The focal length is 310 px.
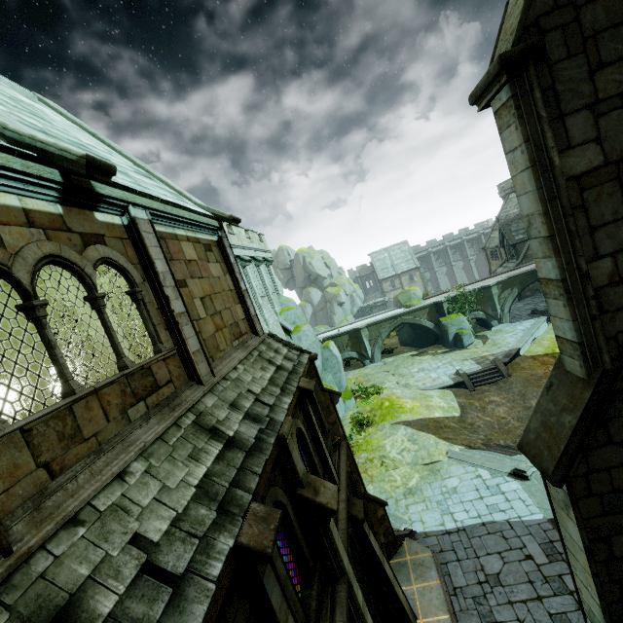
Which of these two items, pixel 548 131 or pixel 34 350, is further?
pixel 548 131

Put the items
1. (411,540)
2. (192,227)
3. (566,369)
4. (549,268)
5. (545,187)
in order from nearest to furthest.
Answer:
(545,187), (549,268), (566,369), (192,227), (411,540)

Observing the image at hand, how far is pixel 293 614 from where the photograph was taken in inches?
182

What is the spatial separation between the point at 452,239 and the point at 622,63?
69583 mm

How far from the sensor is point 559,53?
4324 millimetres

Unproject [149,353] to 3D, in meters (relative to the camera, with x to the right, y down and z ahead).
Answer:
(-2.99, 0.78, 5.74)

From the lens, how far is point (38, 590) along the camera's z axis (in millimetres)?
2641

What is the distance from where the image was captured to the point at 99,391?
14.1 feet

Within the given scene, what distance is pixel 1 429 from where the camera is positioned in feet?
10.1

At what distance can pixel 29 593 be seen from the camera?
8.52ft

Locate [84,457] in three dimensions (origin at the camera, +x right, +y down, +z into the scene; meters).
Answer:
(-2.77, 1.78, 3.80)

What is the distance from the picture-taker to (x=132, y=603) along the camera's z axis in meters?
2.89

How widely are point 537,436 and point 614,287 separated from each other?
9.59 feet

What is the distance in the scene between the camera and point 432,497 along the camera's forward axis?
15.2 metres

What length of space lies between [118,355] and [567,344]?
7.42m

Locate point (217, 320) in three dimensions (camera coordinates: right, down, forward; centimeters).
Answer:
(-253, 25, 840)

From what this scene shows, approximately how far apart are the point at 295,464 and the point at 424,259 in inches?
2718

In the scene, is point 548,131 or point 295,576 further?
point 295,576

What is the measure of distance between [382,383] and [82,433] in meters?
27.7

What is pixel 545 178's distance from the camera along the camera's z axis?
4.69 metres

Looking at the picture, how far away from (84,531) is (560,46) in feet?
27.3

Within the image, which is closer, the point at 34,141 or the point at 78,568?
the point at 78,568

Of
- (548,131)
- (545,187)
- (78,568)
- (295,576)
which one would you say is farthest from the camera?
(295,576)
